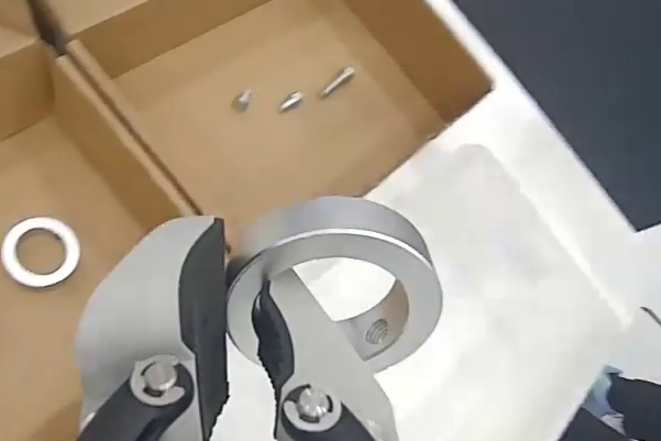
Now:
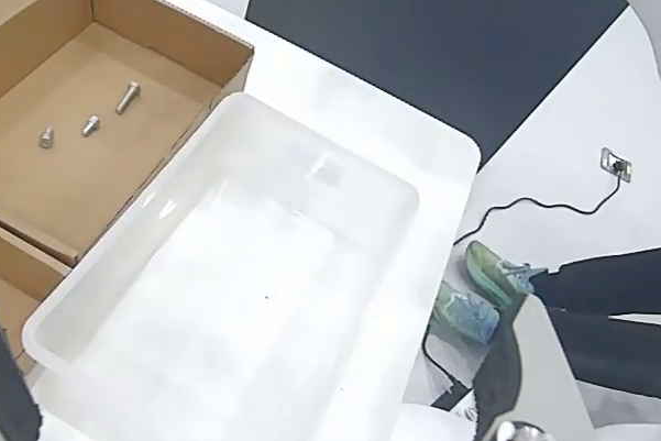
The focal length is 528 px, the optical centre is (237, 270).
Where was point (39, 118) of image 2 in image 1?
[239, 71]
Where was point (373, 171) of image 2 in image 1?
[583, 286]
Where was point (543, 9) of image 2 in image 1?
out of view
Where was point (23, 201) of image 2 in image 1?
[200, 165]
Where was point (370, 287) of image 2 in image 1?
[510, 390]
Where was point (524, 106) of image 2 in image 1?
out of view
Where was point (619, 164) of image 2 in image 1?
out of view
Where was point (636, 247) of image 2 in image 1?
out of view
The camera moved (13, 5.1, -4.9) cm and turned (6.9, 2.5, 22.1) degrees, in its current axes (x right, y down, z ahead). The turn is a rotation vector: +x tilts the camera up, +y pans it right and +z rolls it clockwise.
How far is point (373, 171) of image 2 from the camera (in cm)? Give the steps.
Same point in image 1: (583, 286)
Lens distortion: too large to triangulate
Estimated depth ≈ 47.7 cm
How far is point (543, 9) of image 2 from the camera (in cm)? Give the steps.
Same point in image 1: out of view, so can't triangulate
Estimated depth ≈ 103.6 cm
